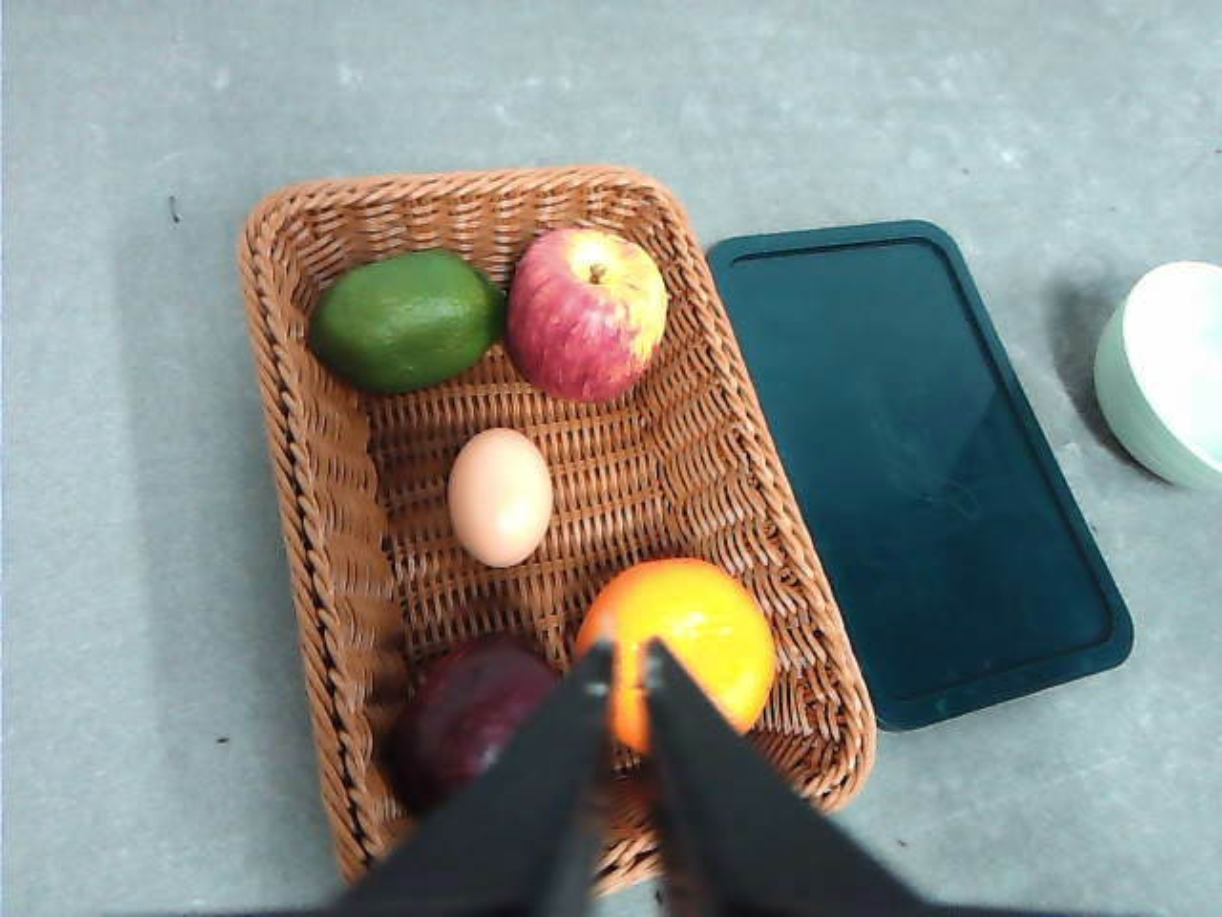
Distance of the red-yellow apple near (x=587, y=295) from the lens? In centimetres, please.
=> 36
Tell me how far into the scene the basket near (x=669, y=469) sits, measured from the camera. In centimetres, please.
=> 41
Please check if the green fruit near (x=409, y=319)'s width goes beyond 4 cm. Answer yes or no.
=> Yes
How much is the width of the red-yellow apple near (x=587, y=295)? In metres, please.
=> 0.07
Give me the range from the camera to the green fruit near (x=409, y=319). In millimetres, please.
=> 357
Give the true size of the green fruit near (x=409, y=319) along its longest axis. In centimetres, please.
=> 8
